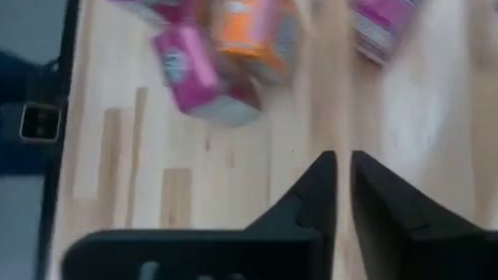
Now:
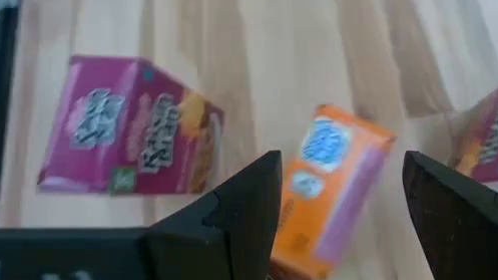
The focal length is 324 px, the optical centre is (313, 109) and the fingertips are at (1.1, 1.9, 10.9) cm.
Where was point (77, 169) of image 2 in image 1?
out of view
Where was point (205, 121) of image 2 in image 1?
out of view
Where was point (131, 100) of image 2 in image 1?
out of view
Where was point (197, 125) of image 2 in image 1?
out of view
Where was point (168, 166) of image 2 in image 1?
[179, 5]
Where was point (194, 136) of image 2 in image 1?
out of view
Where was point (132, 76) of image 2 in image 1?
out of view
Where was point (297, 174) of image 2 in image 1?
[230, 2]
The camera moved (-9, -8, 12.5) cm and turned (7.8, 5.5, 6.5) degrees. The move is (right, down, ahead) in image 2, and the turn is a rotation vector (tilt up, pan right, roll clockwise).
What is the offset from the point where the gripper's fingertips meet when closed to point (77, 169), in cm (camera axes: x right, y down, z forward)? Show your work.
Same point in image 1: out of view, so can't triangulate
Depth: about 15.1 cm
Right of the camera = (x - centre x) * depth / focal length = (77 - 313) * 15.1 / 324 = -11.0 cm
Down from the camera = (y - centre y) * depth / focal length = (169 - 109) * 15.1 / 324 = 2.8 cm
Offset = (right, down, depth) - fingertips = (-11.0, 2.8, 15.1) - (1.1, 1.9, 10.9) = (-12.1, 0.9, 4.2) cm
If I closed now, would that point be between the fingertips? no
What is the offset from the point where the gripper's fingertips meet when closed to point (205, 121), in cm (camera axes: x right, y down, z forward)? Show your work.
Same point in image 1: out of view, so can't triangulate
Depth: about 24.9 cm
Right of the camera = (x - centre x) * depth / focal length = (205 - 313) * 24.9 / 324 = -8.3 cm
Down from the camera = (y - centre y) * depth / focal length = (121 - 109) * 24.9 / 324 = 0.9 cm
Offset = (right, down, depth) - fingertips = (-8.3, 0.9, 24.9) - (1.1, 1.9, 10.9) = (-9.4, -1.0, 14.0) cm
If I closed now, would that point be between the fingertips? no
